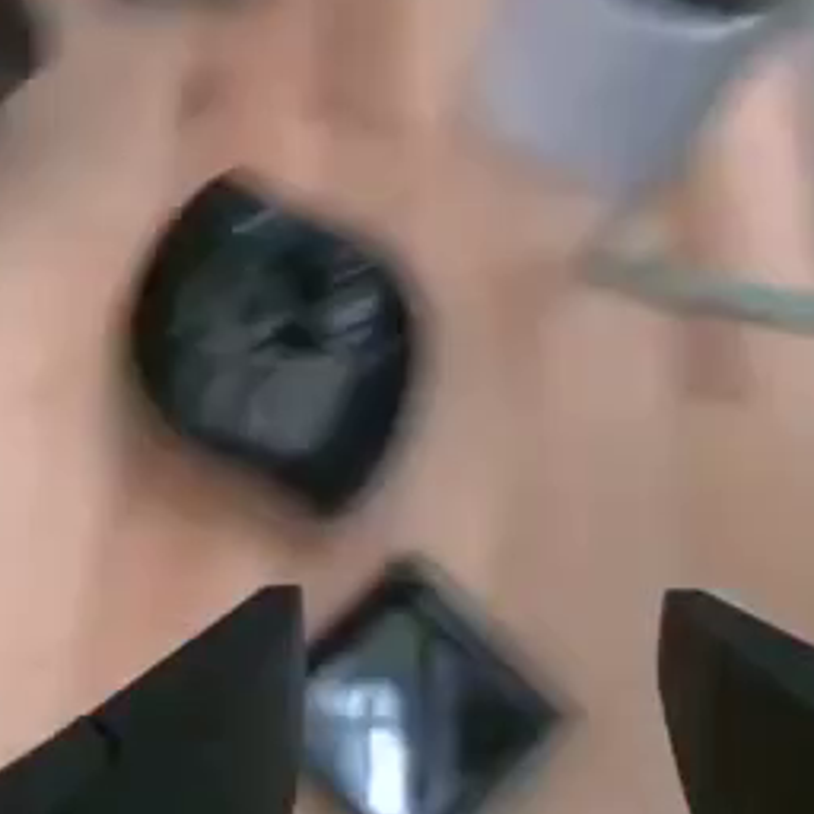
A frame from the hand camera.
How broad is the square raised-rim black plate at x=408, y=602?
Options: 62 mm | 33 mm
62 mm

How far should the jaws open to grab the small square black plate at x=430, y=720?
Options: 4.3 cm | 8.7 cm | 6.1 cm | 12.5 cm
6.1 cm

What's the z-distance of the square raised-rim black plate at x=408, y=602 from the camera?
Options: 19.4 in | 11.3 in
11.3 in

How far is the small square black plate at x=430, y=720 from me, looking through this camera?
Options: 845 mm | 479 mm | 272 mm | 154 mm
272 mm

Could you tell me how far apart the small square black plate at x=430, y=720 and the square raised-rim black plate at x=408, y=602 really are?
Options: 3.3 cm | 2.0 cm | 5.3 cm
3.3 cm

